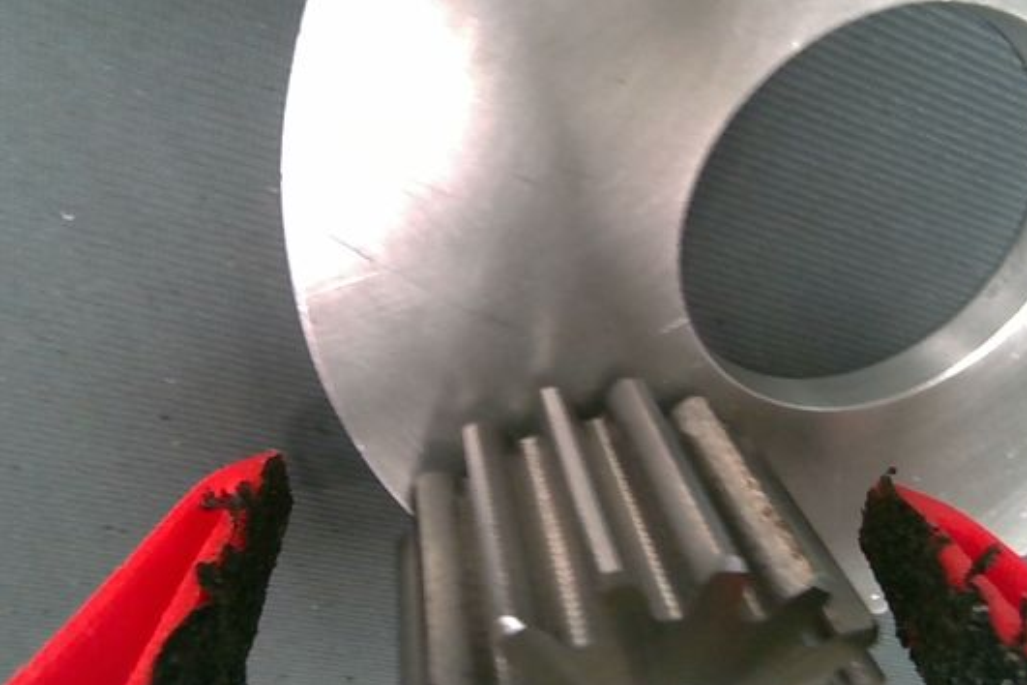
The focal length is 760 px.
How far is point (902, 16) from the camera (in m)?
0.084
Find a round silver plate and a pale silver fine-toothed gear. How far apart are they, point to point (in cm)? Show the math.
Round silver plate: pixel (521, 74), depth ≈ 7.7 cm
Pale silver fine-toothed gear: pixel (623, 600), depth ≈ 7.1 cm
Gap across the image ≈ 5.2 cm
Depth gap = 7.7 - 7.1 = 0.6 cm
Straight-line distance = √(gap across the image² + depth gap²) = √(5.2² + 0.6²) = 5.2 cm
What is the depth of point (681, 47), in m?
0.078
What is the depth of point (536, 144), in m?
0.080
